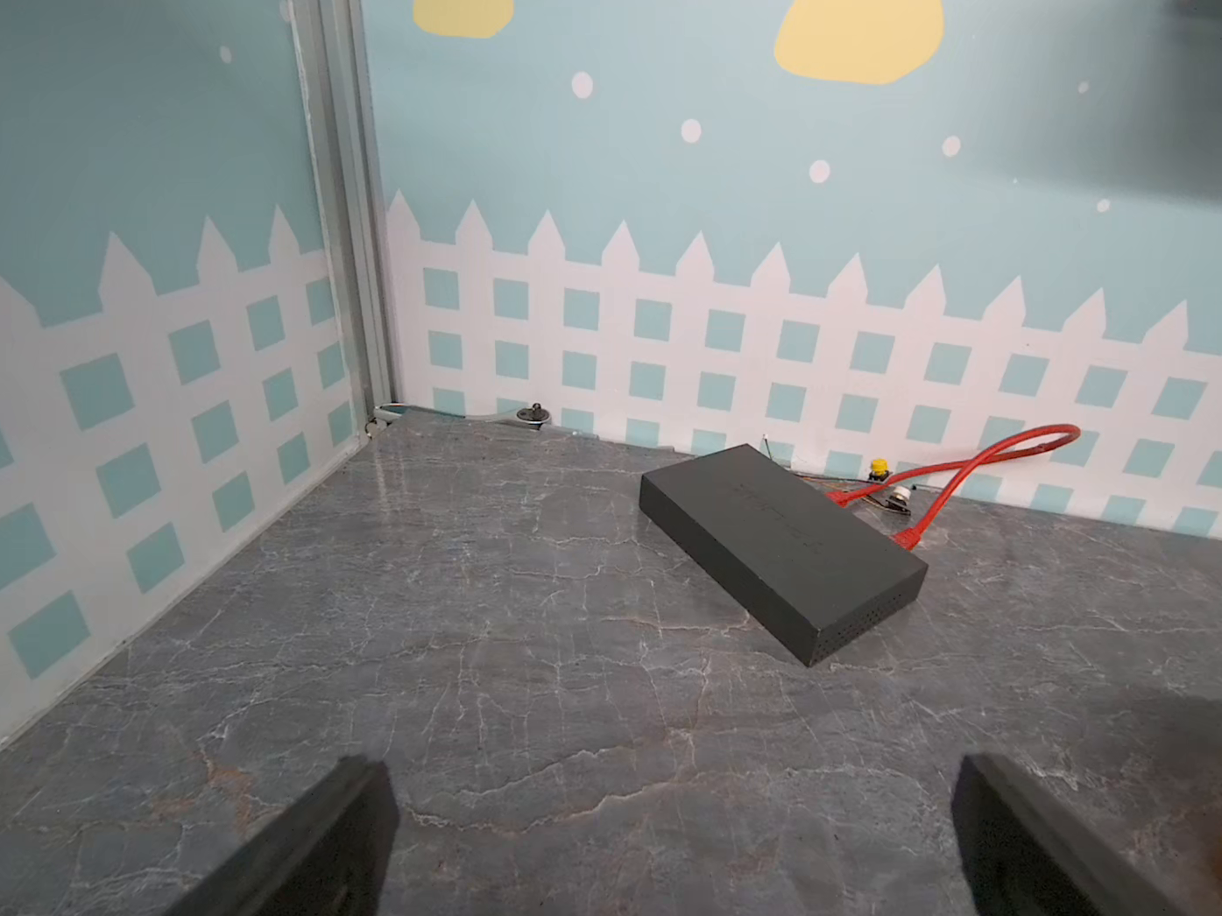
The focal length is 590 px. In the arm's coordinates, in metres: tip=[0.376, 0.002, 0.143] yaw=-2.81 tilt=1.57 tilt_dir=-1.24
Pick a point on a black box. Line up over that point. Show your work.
Black box: pixel (799, 558)
Going straight down, the gripper lands: below the image
Gap right in the image ≈ 0.087 m
Gap up in the image ≈ 0.214 m
Image right, in the arm's axes = (cos(yaw), sin(yaw)) = (cos(-2.81), sin(-2.81)) = (-0.946, -0.326)
Image up, in the arm's axes = (-sin(yaw), cos(yaw)) = (0.326, -0.946)
Move = gap right × image right + gap up × image up = 0.087 × (-0.946, -0.326) + 0.214 × (0.326, -0.946) = (-0.013, -0.231) m
Target = tip + move = (0.376, 0.002) + (-0.013, -0.231) = (0.363, -0.229) m
Distance to move = √((-0.013)² + (-0.231)²) = 0.231 m
Lined up before moving (within 0.02 m)? 0.231 ≥ 0.02, so no
